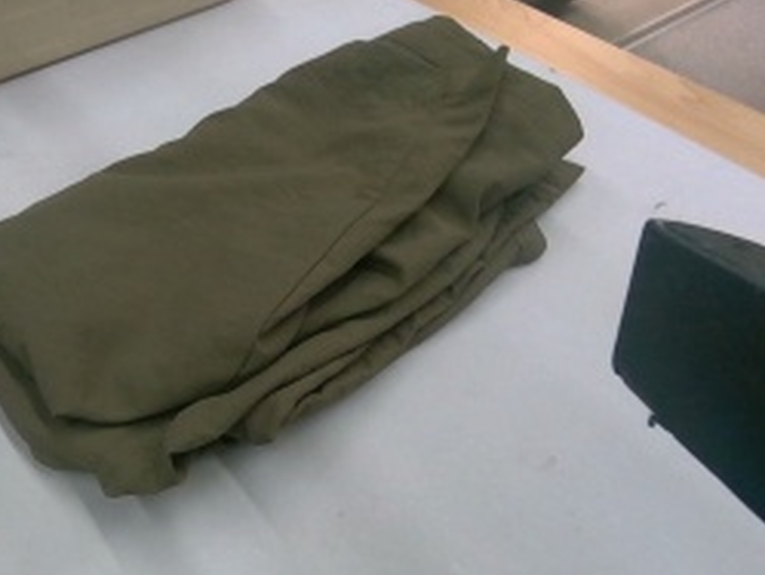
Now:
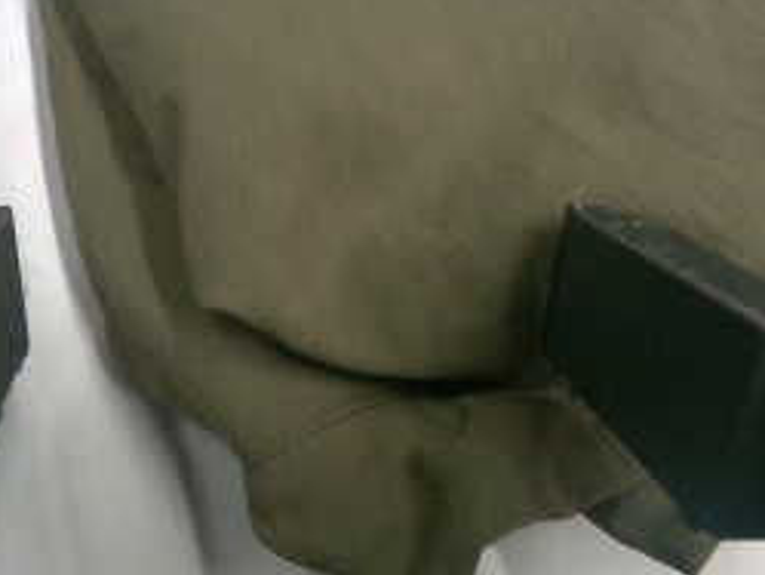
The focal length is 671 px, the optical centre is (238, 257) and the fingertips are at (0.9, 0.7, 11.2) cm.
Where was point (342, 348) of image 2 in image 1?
[117, 407]
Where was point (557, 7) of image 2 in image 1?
[194, 238]
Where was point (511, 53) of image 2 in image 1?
[176, 267]
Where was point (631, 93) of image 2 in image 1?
[228, 266]
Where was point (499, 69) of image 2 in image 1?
[171, 276]
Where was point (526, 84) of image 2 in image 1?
[186, 278]
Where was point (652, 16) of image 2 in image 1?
[236, 226]
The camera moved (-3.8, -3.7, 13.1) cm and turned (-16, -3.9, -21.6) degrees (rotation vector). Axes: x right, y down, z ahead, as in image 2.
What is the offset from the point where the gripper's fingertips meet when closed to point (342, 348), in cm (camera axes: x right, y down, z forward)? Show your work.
Same point in image 1: (117, 407)
Lens distortion: small
Corrected for the turn = (117, 407) rotated by (16, 3.9, 21.6) degrees = (153, 176)
Parallax in x = 153 - 342 = -189 px
Pixels from centre = 153 - 238 = -85 px
Depth = (focal length * move right - pixels from centre * move ahead) / parallax = (671 * (-3.8) - (-85) * 13.1) / (-189) = (-2549.8 - (-1113.5)) / (-189) = -1436.3 / (-189) = 7.6 cm
Right of the camera = (x - centre x) * depth / focal length = (342 - 238) * 7.6 / 671 = 1.2 cm
Down from the camera = (y - centre y) * depth / focal length = (348 - 257) * 7.6 / 671 = 1.0 cm
Offset = (right, down, depth) - fingertips = (1.2, 1.0, 7.6) - (0.9, 0.7, 11.2) = (0.3, 0.3, -3.6) cm
Between the fingers? maybe
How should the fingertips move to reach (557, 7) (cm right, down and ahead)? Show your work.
Same point in image 1: (194, 238)
Lens distortion: small
Corrected for the turn = (194, 238) rotated by (16, 3.9, 21.6) degrees = (285, 41)
Parallax in x = 285 - 557 = -272 px
Pixels from centre = 285 - 238 = 47 px
Depth = (focal length * move right - pixels from centre * move ahead) / parallax = (671 * (-3.8) - 47 * 13.1) / (-272) = (-2549.8 - 615.7) / (-272) = -3165.5 / (-272) = 11.6 cm
Right of the camera = (x - centre x) * depth / focal length = (557 - 238) * 11.6 / 671 = 5.5 cm
Down from the camera = (y - centre y) * depth / focal length = (7 - 257) * 11.6 / 671 = -4.3 cm
Offset = (right, down, depth) - fingertips = (5.5, -4.3, 11.6) - (0.9, 0.7, 11.2) = (4.6, -5.0, 0.4) cm
Between the fingers? no
